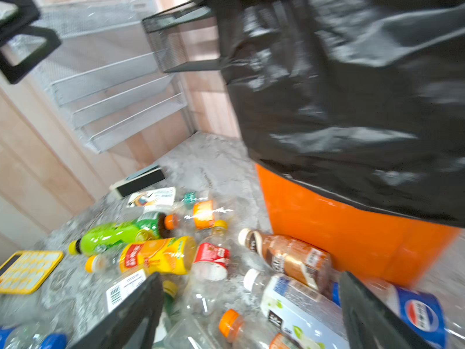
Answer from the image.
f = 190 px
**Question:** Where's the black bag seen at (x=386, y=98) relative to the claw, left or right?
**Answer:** Right.

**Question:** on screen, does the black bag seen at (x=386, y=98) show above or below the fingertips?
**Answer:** Above.

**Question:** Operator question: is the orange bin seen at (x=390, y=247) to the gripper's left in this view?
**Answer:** Nope.

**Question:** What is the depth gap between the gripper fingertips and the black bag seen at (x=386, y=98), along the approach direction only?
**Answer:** 73 millimetres.

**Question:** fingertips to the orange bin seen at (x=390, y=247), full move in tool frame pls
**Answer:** Right: 171 millimetres / down: 93 millimetres / forward: 105 millimetres.

